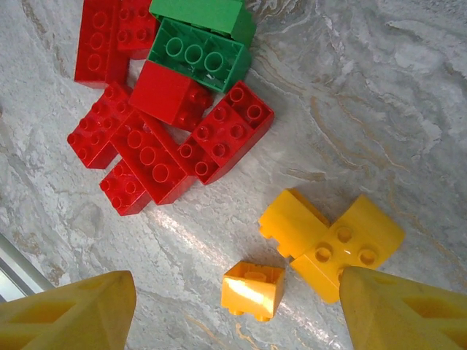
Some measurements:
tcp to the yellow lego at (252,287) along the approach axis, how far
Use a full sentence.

Along the tool axis, the yellow lego at (252,287) sits beyond the tool tip by 48 millimetres.

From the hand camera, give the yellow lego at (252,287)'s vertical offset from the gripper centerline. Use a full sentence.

On the wrist cam picture, the yellow lego at (252,287) is away from where the fingers aim, vertically, by 54 millimetres down.

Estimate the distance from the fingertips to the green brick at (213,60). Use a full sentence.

Right now, the green brick at (213,60) is 143 millimetres from the gripper tips.

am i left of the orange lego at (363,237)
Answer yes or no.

yes

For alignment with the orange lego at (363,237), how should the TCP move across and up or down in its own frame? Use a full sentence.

The in-plane displacement from the gripper axis to the orange lego at (363,237) amounts to 69 millimetres right and 24 millimetres down.

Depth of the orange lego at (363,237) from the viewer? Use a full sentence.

From the lens, the orange lego at (363,237) is about 153 millimetres away.

